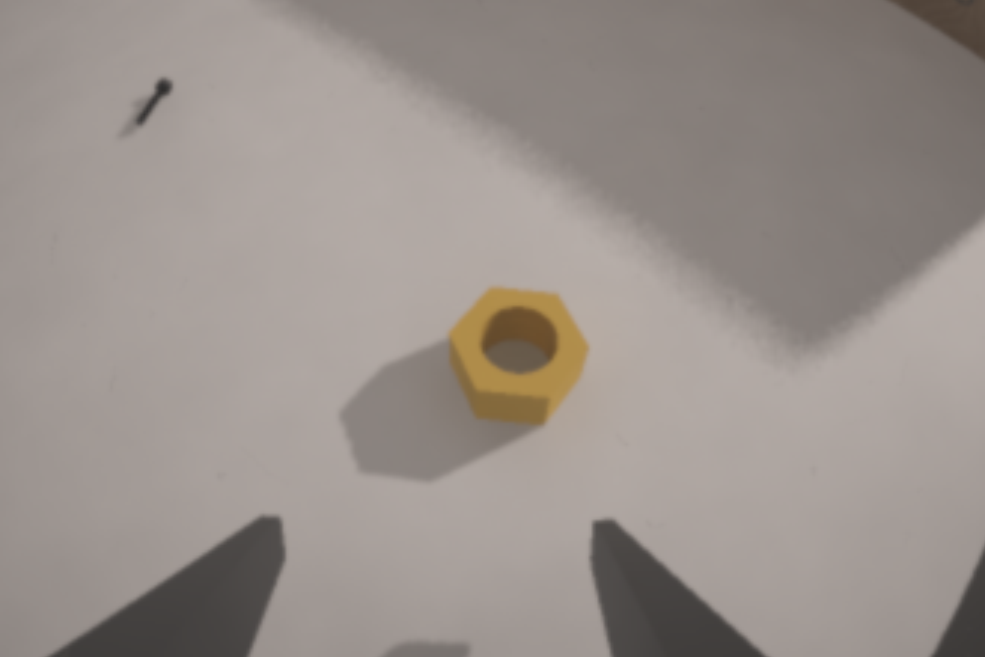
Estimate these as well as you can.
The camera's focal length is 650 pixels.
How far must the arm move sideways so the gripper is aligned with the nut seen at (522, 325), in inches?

Right: 1.0 in.

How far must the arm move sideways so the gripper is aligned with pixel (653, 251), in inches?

Right: 3.2 in.

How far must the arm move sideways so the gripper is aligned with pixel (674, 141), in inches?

Right: 4.0 in.

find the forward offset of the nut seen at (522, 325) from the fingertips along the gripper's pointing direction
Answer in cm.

6.4 cm.

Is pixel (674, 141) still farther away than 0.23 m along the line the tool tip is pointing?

Nope.

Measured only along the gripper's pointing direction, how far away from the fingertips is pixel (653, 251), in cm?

9.9 cm.

